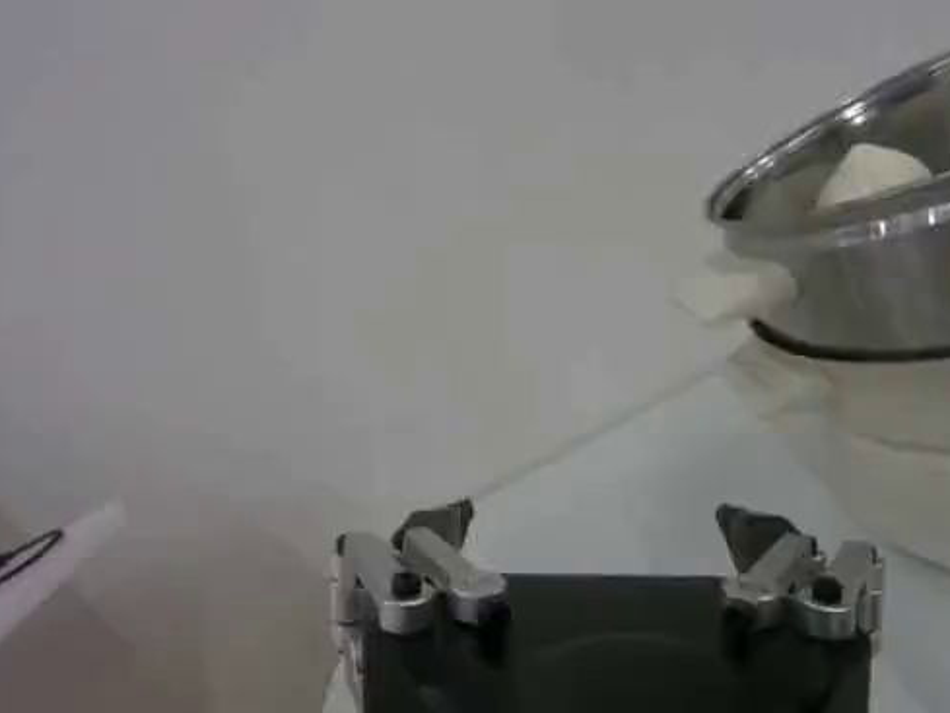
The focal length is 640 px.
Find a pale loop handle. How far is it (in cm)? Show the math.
Position in the image: (737, 286)
Opposite edges: (674, 302), (786, 270)
Span in the image = √((786 − 674)² + (302 − 270)²) = 116 px
Real span ≈ 6.0 cm
Distance = focal length × real span / span in the image = 640 × 6.0 / 116 = 33.1 cm
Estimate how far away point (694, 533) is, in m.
0.484
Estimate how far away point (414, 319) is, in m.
0.656
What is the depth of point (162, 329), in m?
0.633
